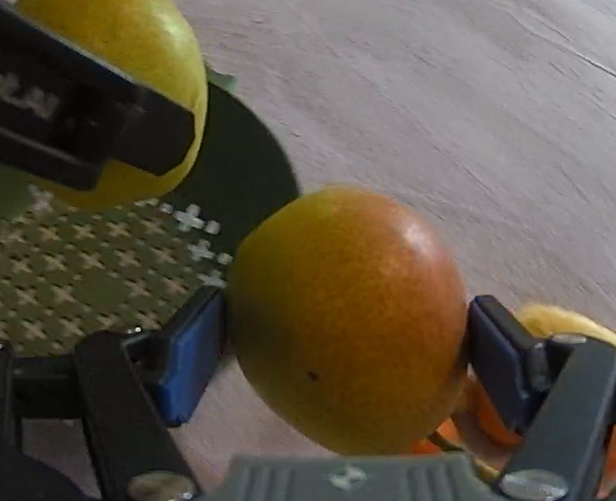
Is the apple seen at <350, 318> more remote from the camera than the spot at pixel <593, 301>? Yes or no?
No
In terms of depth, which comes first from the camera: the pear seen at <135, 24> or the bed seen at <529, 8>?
The pear
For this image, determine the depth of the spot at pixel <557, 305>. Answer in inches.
15.0 in
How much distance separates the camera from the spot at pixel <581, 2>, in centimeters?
67.9 cm
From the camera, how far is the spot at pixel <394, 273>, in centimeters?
12.6 cm
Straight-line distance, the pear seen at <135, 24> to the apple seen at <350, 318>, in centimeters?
9.0 cm
